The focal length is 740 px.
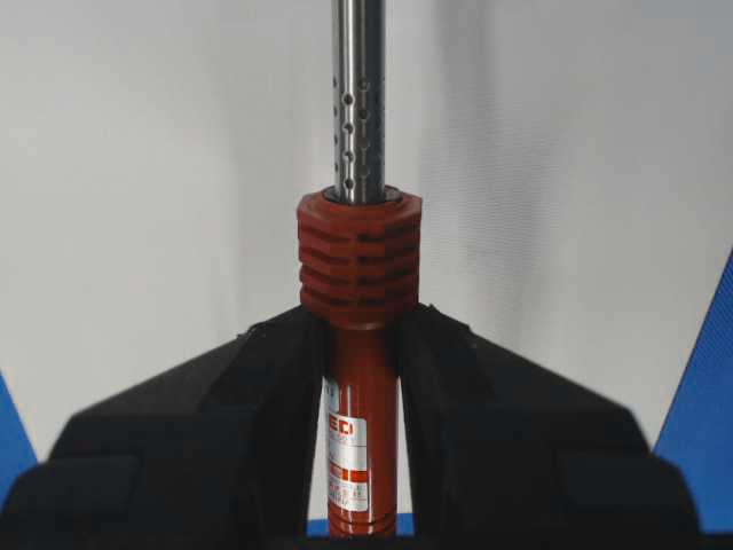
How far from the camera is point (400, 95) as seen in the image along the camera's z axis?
7.30 inches

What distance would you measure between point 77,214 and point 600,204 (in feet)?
0.476

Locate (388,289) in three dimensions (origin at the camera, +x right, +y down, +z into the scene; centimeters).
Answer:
(0.5, 0.1, 14.1)

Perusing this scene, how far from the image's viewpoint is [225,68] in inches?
6.96

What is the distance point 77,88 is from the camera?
0.177 m

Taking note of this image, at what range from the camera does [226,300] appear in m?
0.223

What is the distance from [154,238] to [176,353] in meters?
0.045

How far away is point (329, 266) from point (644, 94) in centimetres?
10.4

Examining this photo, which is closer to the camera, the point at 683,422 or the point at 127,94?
the point at 127,94

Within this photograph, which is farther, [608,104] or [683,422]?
[683,422]

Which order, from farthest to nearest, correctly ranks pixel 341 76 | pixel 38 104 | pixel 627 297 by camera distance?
pixel 627 297 > pixel 38 104 > pixel 341 76

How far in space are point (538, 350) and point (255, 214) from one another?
0.107m

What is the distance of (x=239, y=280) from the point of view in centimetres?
21.9

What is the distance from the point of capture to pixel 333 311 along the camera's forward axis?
0.144 metres

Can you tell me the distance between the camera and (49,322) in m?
0.222

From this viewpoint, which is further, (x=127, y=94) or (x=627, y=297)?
(x=627, y=297)

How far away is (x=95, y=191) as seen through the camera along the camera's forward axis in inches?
7.70

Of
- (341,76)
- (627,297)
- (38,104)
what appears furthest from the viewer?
(627,297)

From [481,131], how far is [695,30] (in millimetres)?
56

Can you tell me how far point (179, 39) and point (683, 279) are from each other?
165 mm

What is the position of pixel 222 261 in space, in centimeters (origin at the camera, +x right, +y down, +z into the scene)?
(-4.0, -0.7, 21.4)

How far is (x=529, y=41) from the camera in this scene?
0.588 feet

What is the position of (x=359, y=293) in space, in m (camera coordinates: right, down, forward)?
(-0.001, 0.002, 0.141)
